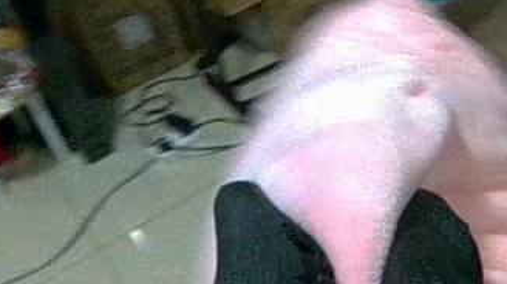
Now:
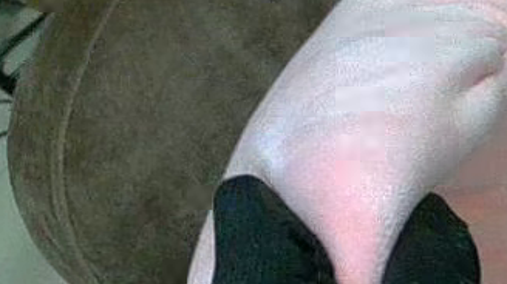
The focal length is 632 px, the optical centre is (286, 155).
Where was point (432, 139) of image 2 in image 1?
moved
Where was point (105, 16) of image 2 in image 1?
[490, 22]
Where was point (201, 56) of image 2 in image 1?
out of view
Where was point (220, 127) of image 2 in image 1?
out of view
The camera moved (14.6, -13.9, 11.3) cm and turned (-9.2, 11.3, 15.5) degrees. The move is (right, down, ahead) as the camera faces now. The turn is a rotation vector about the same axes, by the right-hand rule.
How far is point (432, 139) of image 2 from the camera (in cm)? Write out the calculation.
Same point in image 1: it moved, so can't triangulate
Estimated depth ≈ 8.2 cm
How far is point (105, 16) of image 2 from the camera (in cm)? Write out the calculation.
Same point in image 1: (490, 22)
Lens distortion: small
Without the rotation = (490, 22) rotated by (9.2, -11.3, -15.5) degrees = (311, -115)
Parallax in x = 311 - 105 = 206 px
Pixels from centre = 311 - 286 = 25 px
Depth = (focal length · move right - pixels from centre · move ahead) / parallax = (632 · 14.6 - 25 · 11.3) / 206 = (9227.2 - 282.5) / 206 = 8944.7 / 206 = 43.4 cm
